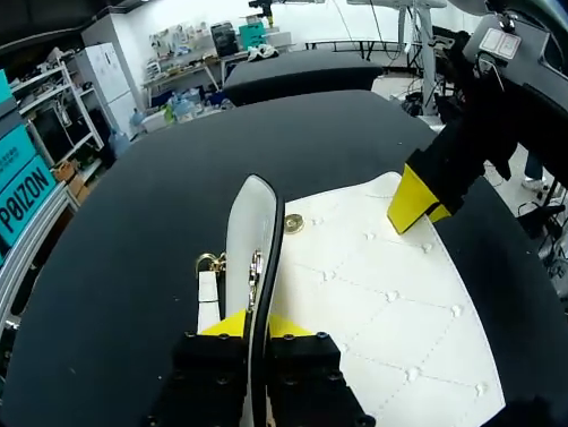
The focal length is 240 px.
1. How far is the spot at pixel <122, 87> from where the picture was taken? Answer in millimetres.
~3436 mm.
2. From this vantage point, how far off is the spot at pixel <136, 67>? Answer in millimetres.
~3659 mm.
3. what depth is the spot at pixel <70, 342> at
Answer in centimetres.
~15.4 cm.
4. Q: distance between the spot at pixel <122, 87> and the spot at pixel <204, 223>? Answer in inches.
~198.4 in.
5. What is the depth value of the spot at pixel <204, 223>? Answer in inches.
~10.4 in.
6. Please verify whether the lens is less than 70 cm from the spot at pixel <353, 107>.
Yes.
